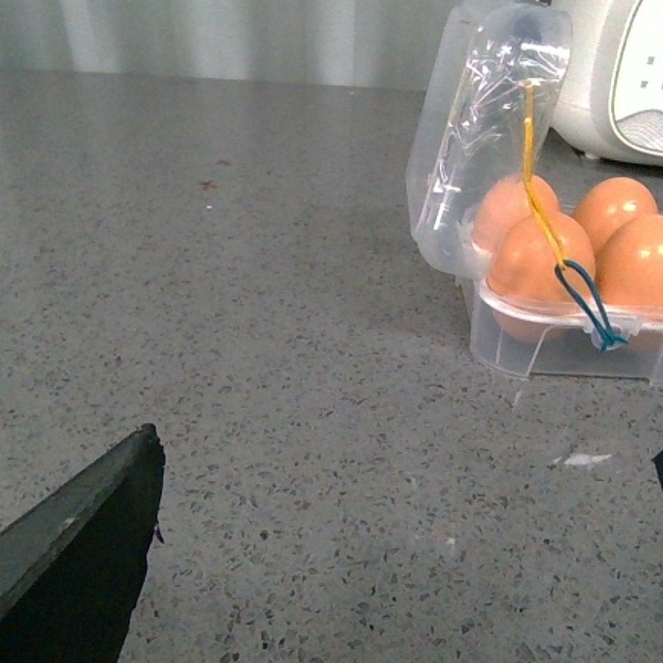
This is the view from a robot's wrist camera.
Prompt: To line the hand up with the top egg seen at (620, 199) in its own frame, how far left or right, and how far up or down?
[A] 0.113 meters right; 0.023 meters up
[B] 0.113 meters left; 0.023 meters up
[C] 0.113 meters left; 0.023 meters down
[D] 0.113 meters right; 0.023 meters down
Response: D

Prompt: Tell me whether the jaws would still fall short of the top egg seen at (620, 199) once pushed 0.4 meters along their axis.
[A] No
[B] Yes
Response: A

